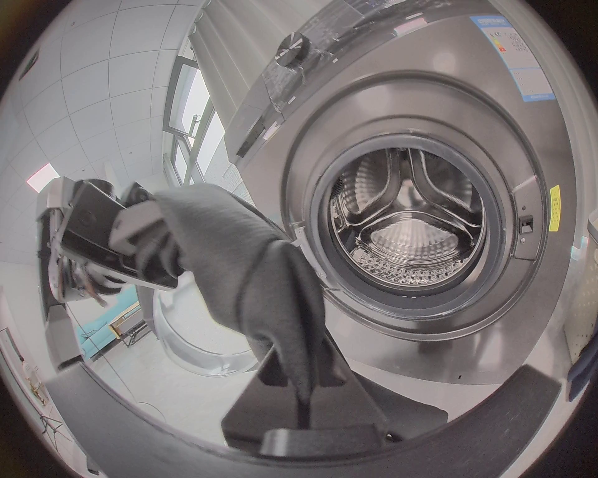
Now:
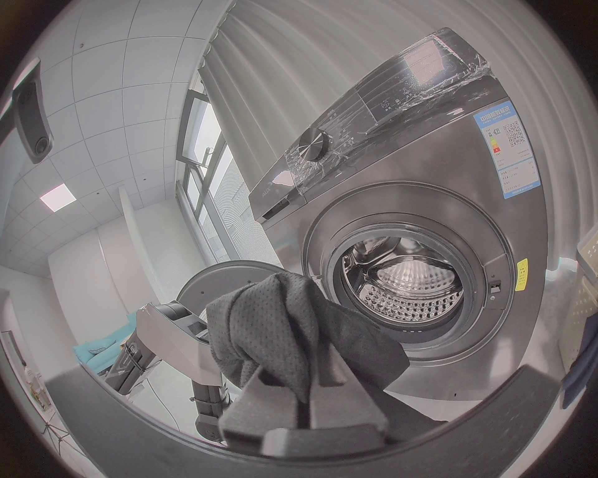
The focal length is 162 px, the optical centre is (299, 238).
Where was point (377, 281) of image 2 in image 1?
[371, 246]
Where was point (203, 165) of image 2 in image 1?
[190, 135]
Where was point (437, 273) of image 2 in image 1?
[438, 239]
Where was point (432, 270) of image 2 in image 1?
[432, 237]
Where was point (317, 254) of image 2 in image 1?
[298, 190]
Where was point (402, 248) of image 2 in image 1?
[399, 205]
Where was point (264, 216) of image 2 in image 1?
[239, 152]
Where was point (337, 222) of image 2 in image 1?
[321, 141]
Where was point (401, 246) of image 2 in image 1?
[398, 203]
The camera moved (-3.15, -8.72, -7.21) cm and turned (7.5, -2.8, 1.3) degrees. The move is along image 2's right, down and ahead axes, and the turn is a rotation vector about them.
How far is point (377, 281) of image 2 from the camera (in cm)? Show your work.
Same point in image 1: (371, 246)
Lens distortion: too large to triangulate
Estimated depth ≈ 61.1 cm
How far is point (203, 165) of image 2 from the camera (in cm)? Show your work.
Same point in image 1: (190, 135)
Lens distortion: too large to triangulate
Estimated depth ≈ 216.2 cm
